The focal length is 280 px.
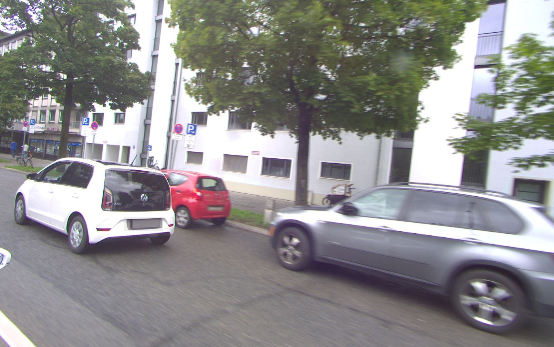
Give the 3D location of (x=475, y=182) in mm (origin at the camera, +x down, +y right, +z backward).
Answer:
(70, 9048, -13099)

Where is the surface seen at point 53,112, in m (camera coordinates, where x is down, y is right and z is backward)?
(-7.65, -26.17, -33.22)

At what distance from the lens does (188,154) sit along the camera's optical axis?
854 inches

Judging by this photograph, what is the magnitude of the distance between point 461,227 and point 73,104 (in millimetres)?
22932

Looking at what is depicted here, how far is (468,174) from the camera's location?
13.2 m

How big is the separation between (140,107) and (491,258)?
86.9 ft

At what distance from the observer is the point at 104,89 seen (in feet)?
57.3

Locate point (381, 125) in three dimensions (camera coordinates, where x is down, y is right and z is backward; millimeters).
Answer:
(-1765, 3385, -9356)

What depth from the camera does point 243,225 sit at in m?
8.69

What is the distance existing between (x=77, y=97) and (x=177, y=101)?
6646mm

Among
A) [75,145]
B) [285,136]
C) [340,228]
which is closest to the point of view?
[340,228]

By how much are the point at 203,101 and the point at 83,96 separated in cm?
1494

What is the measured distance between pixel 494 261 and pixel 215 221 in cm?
692

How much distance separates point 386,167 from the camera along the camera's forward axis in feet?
47.7

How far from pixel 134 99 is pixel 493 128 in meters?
20.7

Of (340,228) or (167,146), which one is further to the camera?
(167,146)

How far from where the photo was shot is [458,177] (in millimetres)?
13318

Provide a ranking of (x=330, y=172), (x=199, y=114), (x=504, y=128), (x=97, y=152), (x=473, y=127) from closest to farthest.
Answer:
(x=504, y=128) → (x=473, y=127) → (x=330, y=172) → (x=199, y=114) → (x=97, y=152)

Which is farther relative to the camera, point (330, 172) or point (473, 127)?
point (330, 172)

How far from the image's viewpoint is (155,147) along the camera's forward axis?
2395cm

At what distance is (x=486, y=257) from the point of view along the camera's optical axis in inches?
146

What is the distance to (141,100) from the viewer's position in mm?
20603

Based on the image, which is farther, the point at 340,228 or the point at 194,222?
the point at 194,222
